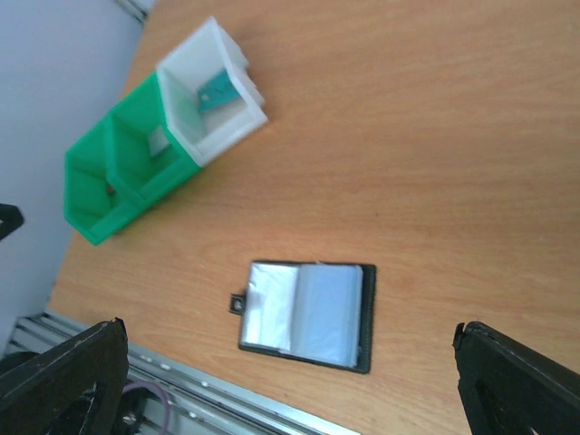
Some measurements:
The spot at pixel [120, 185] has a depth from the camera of 521mm.
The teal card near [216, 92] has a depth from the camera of 562mm.
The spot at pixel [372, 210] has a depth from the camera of 379mm.
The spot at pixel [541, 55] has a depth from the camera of 338mm.
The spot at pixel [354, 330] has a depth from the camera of 339mm.
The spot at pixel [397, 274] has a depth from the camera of 346mm.
